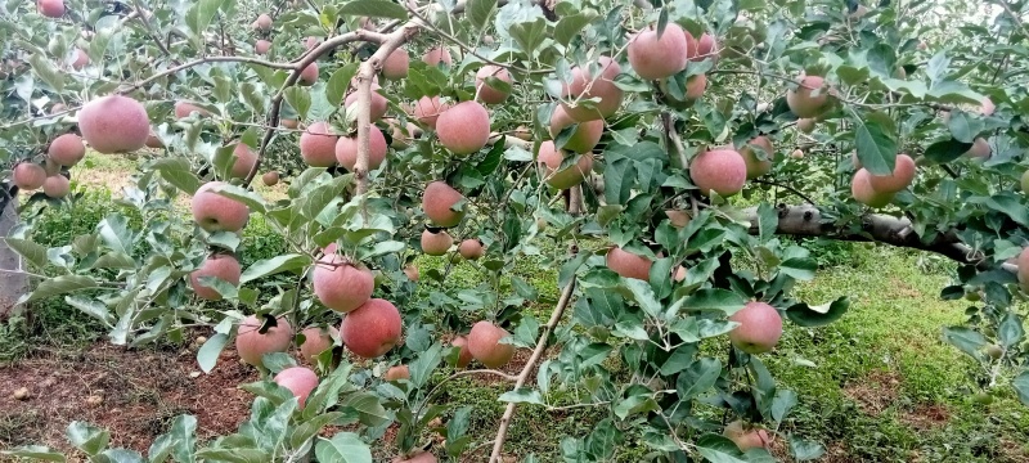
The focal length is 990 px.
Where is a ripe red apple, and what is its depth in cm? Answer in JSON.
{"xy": [115, 124], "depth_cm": 115.1}
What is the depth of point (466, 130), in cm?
110.8
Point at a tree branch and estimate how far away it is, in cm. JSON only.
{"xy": [871, 233], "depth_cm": 143.1}
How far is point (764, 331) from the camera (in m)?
0.960
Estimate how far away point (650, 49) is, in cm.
96.5
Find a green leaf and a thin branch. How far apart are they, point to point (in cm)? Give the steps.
Green leaf: at (59, 287), depth: about 103.1 cm
Thin branch: at (207, 61), depth: about 115.2 cm
Gap in the image plane: about 28.1 cm
Depth gap = 115.2 - 103.1 = 12.1 cm
Distance = sqrt(gap in the image plane^2 + depth gap^2) = sqrt(28.1^2 + 12.1^2) = 30.6 cm
